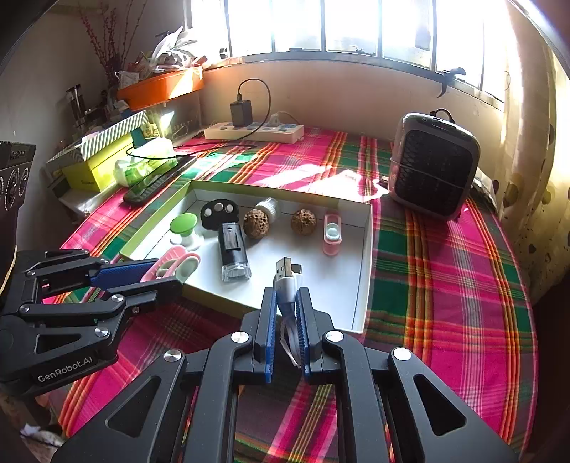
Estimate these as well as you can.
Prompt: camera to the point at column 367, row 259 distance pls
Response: Approximately 18.8 centimetres.

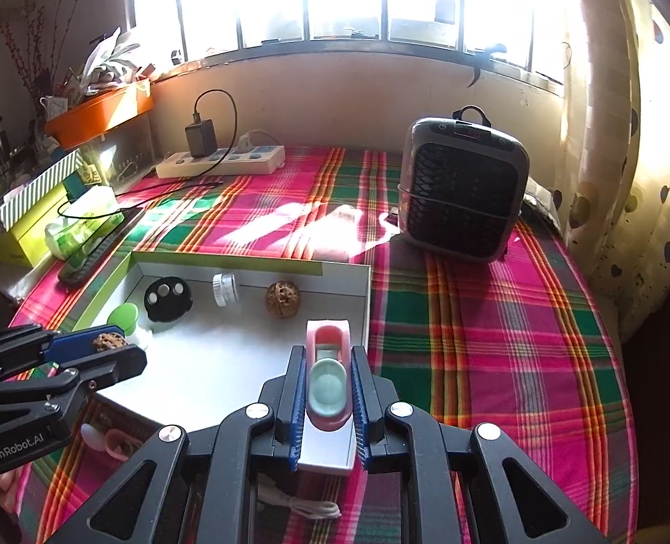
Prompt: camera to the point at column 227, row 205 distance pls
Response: Approximately 36.4 centimetres.

